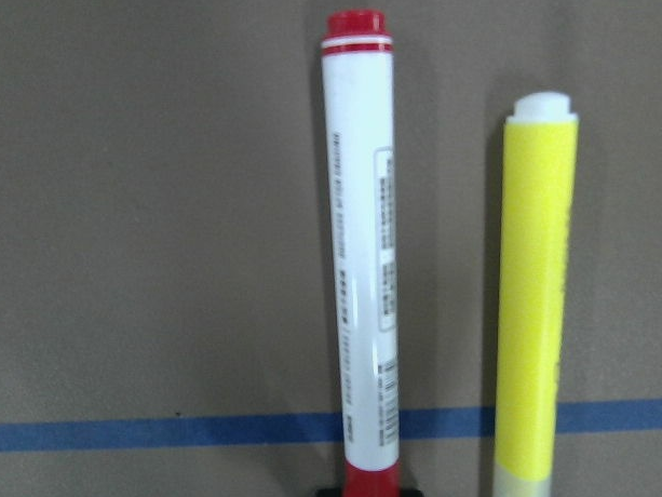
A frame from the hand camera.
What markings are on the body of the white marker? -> Small dark printed text and a barcode
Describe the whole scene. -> Two markers lie roughly parallel on a plain grey-brown surface, one white with red ends and the other yellow with a white end. A blue line runs across the surface near the bottom, passing behind both of them.
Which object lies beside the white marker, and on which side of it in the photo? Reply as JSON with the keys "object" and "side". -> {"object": "yellow marker", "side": "right"}
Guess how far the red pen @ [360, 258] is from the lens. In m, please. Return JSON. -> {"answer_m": 0.121}
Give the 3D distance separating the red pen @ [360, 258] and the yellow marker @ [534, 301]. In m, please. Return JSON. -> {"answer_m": 0.044}
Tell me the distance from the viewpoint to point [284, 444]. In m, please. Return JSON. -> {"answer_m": 0.152}
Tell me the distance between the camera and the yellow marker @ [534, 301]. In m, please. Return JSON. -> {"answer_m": 0.123}
